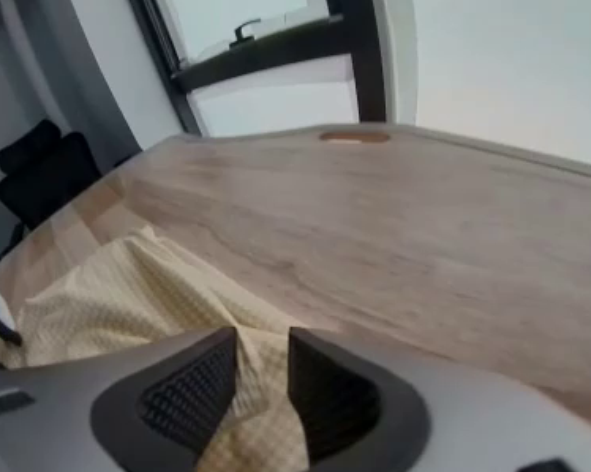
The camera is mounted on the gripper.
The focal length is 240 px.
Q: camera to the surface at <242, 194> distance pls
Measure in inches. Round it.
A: 12
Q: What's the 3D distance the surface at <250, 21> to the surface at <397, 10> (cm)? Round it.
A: 48
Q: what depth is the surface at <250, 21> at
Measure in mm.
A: 612
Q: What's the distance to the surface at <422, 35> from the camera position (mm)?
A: 444
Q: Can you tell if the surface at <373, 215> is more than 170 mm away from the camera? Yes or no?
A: yes
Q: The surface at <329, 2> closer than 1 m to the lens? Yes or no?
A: yes
